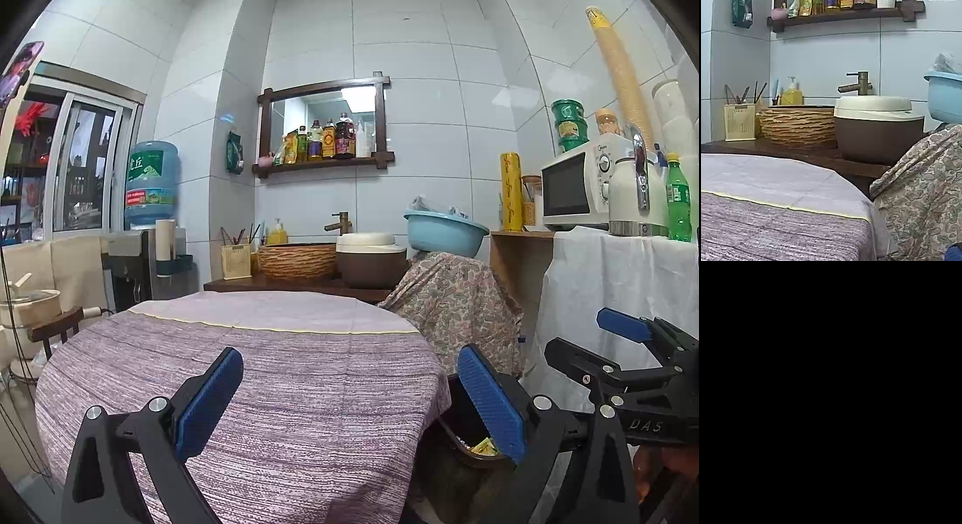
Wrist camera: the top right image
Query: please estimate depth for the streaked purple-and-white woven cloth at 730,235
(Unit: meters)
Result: 0.403 meters, roughly.
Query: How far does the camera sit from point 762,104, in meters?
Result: It's roughly 1.524 meters from the lens.
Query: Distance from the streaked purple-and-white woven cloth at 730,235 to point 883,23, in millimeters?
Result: That's roughly 1164 millimeters.
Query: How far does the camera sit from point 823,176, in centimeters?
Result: It's about 69.9 centimeters away.
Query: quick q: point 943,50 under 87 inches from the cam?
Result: Yep
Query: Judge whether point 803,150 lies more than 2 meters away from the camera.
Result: Nope
